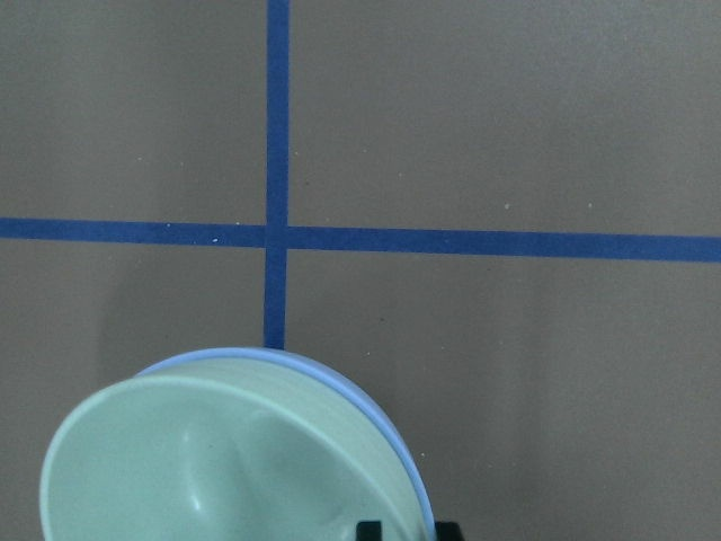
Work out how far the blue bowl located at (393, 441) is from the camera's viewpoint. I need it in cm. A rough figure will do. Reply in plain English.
20 centimetres or so.
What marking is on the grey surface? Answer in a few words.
Crossing dark blue lines
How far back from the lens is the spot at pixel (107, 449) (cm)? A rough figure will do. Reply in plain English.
I'd estimate 19 centimetres.
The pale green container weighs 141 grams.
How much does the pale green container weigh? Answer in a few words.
141 grams
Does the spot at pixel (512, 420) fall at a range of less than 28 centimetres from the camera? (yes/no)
Yes
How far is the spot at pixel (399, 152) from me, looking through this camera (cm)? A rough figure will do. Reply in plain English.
The camera is 22 centimetres from the spot at pixel (399, 152).
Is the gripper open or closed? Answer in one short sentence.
The gripper looks open, with a gap between its dark fingertips.
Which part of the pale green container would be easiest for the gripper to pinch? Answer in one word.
Rim
